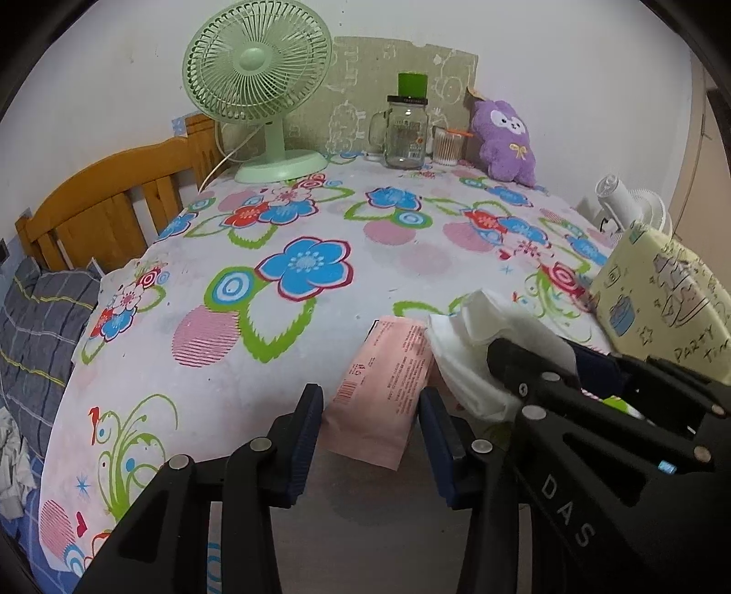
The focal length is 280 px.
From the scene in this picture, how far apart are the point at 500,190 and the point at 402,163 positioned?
183 mm

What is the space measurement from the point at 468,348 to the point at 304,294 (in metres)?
0.132

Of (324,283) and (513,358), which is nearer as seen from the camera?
(513,358)

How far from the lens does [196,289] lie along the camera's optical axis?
0.696 ft

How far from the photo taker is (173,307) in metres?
0.195

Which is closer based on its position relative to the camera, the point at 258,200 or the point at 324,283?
the point at 324,283

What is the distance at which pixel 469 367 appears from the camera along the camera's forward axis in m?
0.114

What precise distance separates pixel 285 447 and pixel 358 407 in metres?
0.046

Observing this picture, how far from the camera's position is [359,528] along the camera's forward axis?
102 millimetres

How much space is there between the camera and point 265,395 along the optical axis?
0.149 m

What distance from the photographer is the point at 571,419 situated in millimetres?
61

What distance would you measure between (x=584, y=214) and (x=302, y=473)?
105.1cm

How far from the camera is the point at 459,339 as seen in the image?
0.125 meters

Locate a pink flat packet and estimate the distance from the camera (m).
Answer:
(389, 393), 0.121 m

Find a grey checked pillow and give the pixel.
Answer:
(41,320)

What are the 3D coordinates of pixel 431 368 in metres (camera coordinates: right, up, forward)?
(0.031, -0.024, 0.133)

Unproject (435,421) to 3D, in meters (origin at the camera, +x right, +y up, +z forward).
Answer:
(0.022, -0.034, 0.087)

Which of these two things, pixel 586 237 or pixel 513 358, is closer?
pixel 513 358

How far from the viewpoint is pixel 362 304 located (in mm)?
204
